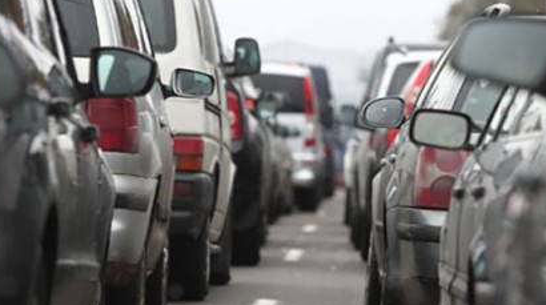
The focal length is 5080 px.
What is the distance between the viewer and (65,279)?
1333 centimetres

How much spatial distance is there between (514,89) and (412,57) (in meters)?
25.7

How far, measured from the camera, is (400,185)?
829 inches

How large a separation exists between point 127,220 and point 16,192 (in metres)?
8.86

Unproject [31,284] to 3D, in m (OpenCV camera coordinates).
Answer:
(-0.55, 0.30, 11.56)

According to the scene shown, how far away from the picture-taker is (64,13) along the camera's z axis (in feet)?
68.7

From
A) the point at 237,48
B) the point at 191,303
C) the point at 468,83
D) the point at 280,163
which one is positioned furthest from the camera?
the point at 280,163

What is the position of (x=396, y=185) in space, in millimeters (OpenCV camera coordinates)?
(516, 140, 21292)

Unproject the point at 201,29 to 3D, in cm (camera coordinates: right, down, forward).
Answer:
(-41, -70, 2915)

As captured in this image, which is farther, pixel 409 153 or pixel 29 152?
pixel 409 153

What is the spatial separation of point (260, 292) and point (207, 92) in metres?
6.68

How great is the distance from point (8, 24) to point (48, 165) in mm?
404

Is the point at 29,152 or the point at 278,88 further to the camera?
the point at 278,88

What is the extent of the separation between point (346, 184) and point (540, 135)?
4899 cm

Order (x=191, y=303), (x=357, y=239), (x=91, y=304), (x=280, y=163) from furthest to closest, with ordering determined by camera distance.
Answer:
(x=280, y=163) → (x=357, y=239) → (x=191, y=303) → (x=91, y=304)

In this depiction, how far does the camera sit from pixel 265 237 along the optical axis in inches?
1908

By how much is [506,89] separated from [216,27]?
16.0m

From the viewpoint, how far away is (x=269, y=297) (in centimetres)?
3083

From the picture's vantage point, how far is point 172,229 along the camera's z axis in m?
26.7

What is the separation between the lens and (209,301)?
2972 cm

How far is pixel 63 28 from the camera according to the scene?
15.5m

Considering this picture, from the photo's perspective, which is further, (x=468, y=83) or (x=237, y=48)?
(x=237, y=48)

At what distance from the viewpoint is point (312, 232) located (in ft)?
191
